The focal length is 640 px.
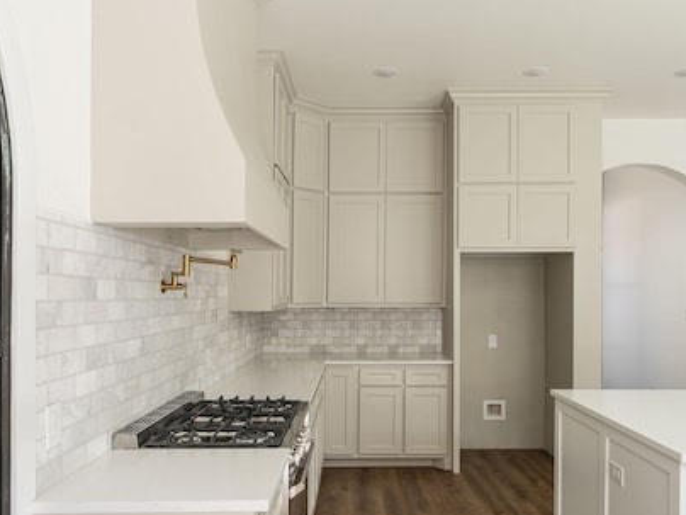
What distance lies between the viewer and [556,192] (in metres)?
4.66

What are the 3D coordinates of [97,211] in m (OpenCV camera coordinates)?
(-0.72, -0.13, 1.92)

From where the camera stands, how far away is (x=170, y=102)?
6.23 ft

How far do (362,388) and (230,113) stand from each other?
3105 mm

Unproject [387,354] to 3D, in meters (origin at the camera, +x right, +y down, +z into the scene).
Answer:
(0.37, 0.79, 5.16)

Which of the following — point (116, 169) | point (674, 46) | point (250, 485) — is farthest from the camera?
point (674, 46)

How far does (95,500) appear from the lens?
1537mm

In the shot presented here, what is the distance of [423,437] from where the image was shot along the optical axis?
4.75m

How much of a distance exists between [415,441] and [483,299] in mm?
1436

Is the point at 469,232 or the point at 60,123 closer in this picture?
the point at 60,123

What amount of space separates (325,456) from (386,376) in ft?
2.55

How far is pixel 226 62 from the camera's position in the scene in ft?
7.33

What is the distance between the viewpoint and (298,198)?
488 centimetres

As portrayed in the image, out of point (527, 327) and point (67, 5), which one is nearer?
point (67, 5)

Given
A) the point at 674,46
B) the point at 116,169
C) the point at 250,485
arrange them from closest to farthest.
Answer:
the point at 250,485 < the point at 116,169 < the point at 674,46

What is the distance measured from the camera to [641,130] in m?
5.33

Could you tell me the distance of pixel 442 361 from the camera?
4761 mm

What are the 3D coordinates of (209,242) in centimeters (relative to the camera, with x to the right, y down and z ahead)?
(-58, -6, 282)

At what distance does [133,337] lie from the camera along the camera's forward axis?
226 centimetres

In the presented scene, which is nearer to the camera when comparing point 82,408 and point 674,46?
point 82,408

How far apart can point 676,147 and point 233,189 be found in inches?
184

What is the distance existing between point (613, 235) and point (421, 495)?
12.9 ft

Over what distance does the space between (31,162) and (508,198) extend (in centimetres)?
366
